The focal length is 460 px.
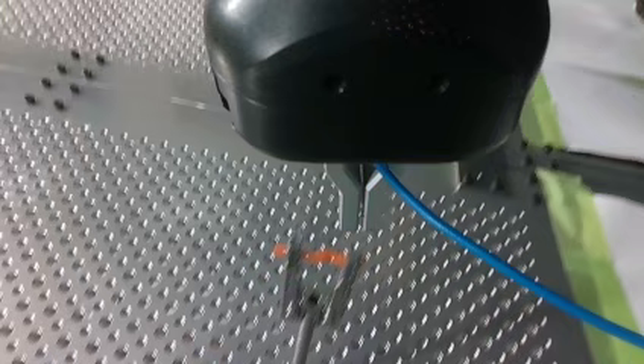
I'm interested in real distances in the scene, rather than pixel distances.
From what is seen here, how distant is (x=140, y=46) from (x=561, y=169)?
0.516 m

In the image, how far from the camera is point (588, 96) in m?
0.631

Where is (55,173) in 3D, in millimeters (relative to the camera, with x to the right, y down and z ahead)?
(-243, -20, 415)

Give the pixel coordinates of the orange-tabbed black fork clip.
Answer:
(315, 263)

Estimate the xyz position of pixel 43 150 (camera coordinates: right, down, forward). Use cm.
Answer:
(-26.6, -4.3, 43.4)

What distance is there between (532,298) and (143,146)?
15.15 inches

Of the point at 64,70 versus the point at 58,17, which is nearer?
the point at 64,70

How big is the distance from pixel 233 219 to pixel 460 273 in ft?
0.674

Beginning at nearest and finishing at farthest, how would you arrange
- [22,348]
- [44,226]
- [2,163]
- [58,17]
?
[22,348]
[44,226]
[2,163]
[58,17]

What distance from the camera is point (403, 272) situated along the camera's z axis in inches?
15.53

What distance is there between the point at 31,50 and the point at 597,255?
0.642 m

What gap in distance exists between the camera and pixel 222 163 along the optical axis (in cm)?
45.2

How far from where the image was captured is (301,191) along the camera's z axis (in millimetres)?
442

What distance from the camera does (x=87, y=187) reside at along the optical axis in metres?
0.409

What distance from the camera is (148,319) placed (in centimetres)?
33.6

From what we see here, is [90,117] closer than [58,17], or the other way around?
[90,117]

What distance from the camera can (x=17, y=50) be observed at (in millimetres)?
527

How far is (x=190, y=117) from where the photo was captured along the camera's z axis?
1.610 ft
